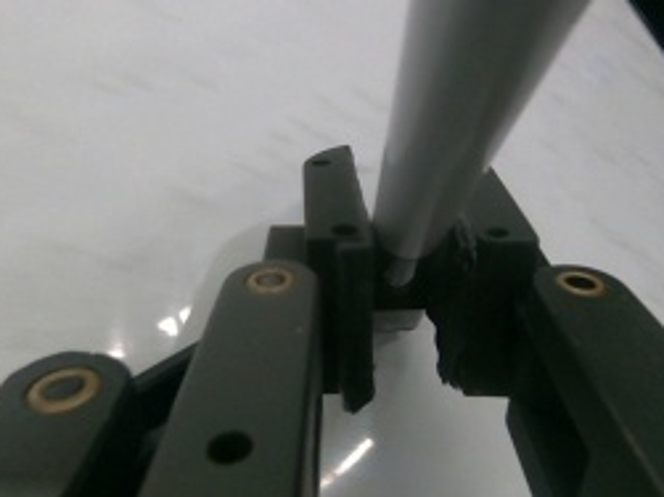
Query: Say which is nearer to the lens: the spot at x=660, y=228 or the spot at x=128, y=379.
Result: the spot at x=128, y=379
Query: What is the distance between the spot at x=316, y=223 and the spot at x=660, y=228, measured point to point?
Result: approx. 13.4 cm
Query: How far does the spot at x=636, y=186 lie from the point of view of this shot?
Result: approx. 17.4 cm
